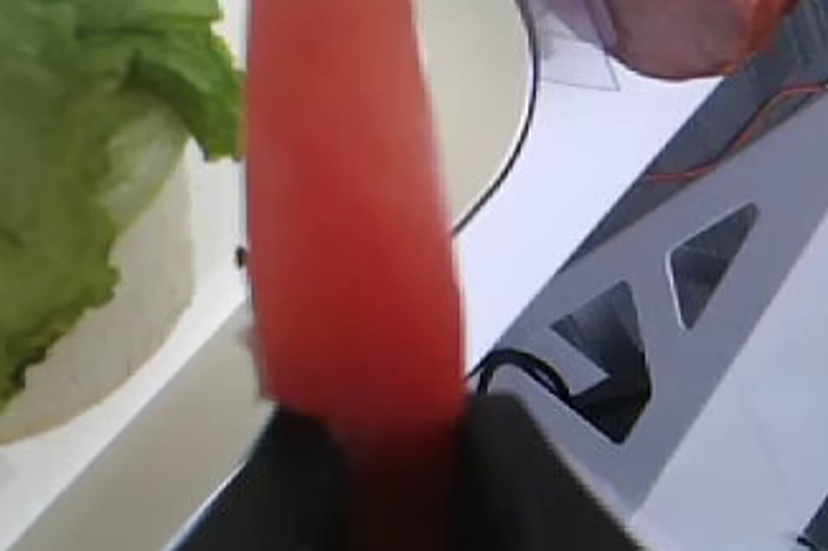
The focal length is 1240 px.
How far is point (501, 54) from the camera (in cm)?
26.4
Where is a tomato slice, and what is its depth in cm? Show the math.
Position in the image: (354, 285)
Edges: (253, 280), (453, 264)
Size in the image = √((453 - 253)² + (280 - 264)²) = 201 px
Real size ≈ 1.6 cm
Distance from the camera = focal length × real size / size in the image = 1240 × 1.6 / 201 = 9.9 cm
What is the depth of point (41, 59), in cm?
17.6
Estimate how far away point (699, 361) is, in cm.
47.0
